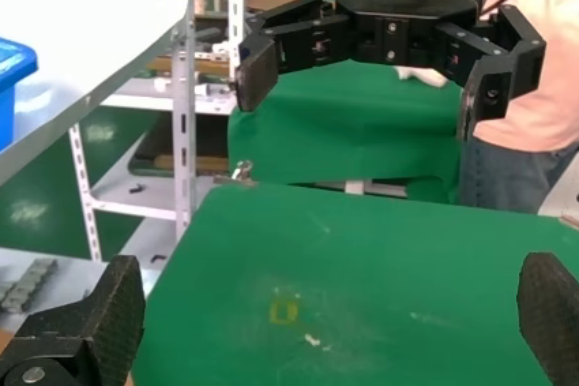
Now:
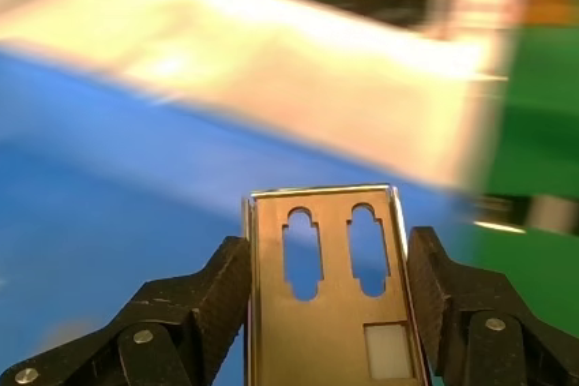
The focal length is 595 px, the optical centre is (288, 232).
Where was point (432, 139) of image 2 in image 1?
[97, 55]
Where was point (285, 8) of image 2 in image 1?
out of view
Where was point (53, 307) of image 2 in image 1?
out of view
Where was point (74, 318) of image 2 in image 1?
out of view
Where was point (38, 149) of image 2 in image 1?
out of view
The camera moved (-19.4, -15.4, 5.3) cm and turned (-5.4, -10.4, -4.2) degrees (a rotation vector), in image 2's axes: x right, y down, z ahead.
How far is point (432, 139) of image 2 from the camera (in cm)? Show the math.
In image 1: (97, 55)
Lens distortion: small
With the camera's turn undone = (97, 55) rotated by (5.4, 10.4, 4.2) degrees = (222, -9)
Disparity in x = 222 - 432 = -210 px
Pixels from centre = 222 - 288 = -66 px
Depth = (focal length · move right - pixels from centre · move ahead) / disparity = (595 · (-19.4) - (-66) · 5.3) / (-210) = (-11543 - (-349.8)) / (-210) = -11193.2 / (-210) = 53.3 cm
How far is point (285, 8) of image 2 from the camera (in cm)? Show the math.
In image 1: out of view, so can't triangulate
Estimated depth ≈ 63.9 cm
